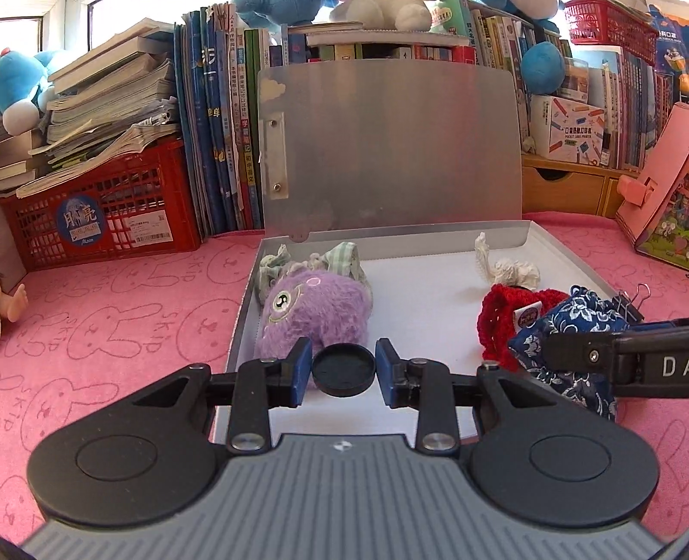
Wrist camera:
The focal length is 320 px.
Q1. Give me the depth of the surface at 156,155. Give it in millimetres. Answer in JSON.
A1. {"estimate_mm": 308}

Q2. What depth does the camera see the surface at 299,415 at in millimetres? Answer in JSON.
A2. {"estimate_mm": 175}

Q3. How far from the camera would you say the surface at 185,134 is in millimetres? Answer in JSON.
A3. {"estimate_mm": 316}

Q4. What's the camera depth reading for the surface at 479,150 in millimetres? Answer in JSON.
A4. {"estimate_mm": 344}

Q5. Find the distance between the surface at 319,192 and the camera. Give it in millimetres. Answer in JSON.
A5. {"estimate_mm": 353}

Q6. What's the camera's distance to the surface at 330,32 in millimetres? Answer in JSON.
A6. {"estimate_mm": 302}

Q7. Check whether the distance from the camera to the surface at 218,122 exceeds 100 mm. Answer in JSON.
A7. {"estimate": true}

